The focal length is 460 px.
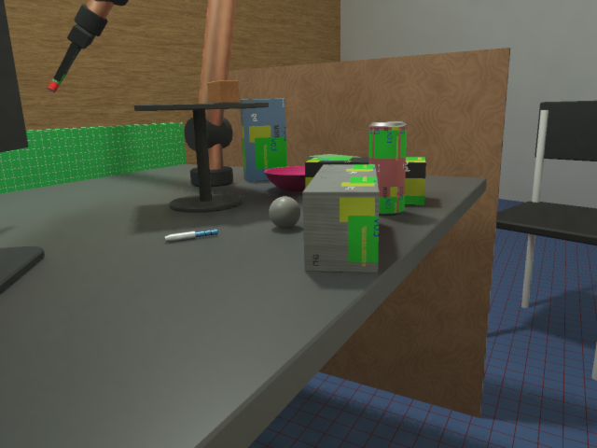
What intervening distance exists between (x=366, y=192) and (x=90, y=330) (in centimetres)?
25.8

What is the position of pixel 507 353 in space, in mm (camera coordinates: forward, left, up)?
(1599, -734, -453)

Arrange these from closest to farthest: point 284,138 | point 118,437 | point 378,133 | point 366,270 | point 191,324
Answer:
point 118,437 < point 191,324 < point 366,270 < point 378,133 < point 284,138

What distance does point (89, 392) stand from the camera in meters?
0.265

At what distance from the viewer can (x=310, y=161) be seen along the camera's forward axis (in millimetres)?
770

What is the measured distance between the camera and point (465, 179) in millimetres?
981

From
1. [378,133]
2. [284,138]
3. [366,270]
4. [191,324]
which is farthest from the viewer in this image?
[284,138]

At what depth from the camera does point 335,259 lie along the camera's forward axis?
1.459 feet

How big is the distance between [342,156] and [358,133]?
0.289 metres

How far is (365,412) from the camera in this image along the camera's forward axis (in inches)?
51.62

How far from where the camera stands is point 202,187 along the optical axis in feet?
2.535

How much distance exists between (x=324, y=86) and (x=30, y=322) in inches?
42.14

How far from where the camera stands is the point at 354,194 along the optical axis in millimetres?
426

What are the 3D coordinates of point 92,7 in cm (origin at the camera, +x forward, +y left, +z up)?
(117.6, 53.0, 55.9)

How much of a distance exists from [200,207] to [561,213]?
1.432 m

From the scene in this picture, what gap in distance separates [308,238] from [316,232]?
0.010m

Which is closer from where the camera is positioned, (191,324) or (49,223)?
(191,324)

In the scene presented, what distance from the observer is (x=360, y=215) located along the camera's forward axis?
0.430m

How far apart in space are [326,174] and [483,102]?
0.718 m

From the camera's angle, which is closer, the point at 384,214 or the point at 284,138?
the point at 384,214

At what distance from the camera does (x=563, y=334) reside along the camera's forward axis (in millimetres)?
1717

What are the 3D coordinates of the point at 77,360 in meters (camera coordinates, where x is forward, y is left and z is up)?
(0.300, 0.145, -0.090)
